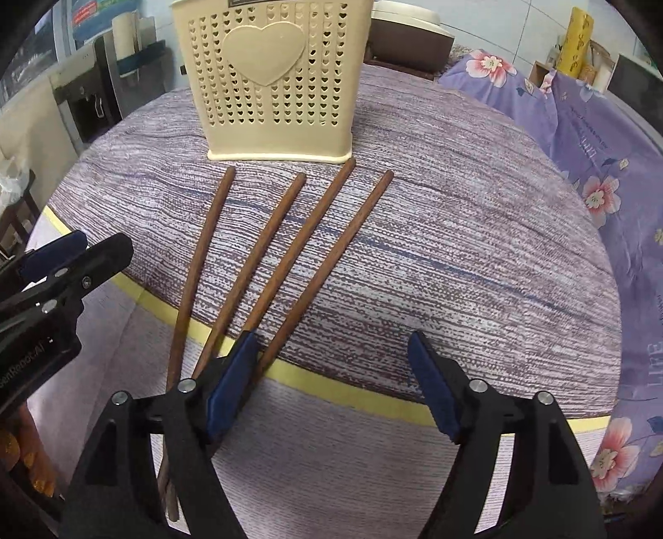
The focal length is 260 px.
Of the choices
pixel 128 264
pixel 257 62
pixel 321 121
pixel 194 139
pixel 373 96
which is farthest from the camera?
pixel 373 96

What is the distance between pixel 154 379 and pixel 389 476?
12.9cm

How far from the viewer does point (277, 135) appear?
18.2cm

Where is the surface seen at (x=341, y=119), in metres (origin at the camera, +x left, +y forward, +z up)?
(-0.007, 0.168, 0.112)

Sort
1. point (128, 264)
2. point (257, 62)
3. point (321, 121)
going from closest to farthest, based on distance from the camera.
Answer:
point (128, 264) → point (257, 62) → point (321, 121)

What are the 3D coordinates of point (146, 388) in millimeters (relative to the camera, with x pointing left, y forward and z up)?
(100, 100, -64)

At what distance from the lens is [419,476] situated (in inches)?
3.45

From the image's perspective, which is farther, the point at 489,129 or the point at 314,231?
the point at 489,129

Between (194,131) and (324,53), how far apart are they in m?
0.187

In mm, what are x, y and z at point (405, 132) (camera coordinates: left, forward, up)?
(-80, 241, 148)

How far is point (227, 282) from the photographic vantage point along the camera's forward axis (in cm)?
13.7

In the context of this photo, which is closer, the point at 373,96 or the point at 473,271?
the point at 473,271

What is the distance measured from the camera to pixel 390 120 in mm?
256

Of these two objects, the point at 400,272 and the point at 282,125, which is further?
the point at 282,125

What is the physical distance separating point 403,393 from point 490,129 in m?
0.379

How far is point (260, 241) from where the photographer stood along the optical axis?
0.488ft

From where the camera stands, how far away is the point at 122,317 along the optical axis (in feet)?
0.389

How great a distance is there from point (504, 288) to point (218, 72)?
9.94 inches

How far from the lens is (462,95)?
1.186ft

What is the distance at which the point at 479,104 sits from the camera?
34.6 centimetres

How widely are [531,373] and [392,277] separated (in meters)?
0.113

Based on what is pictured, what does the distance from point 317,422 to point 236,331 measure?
0.201 ft

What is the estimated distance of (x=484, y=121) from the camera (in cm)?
29.9
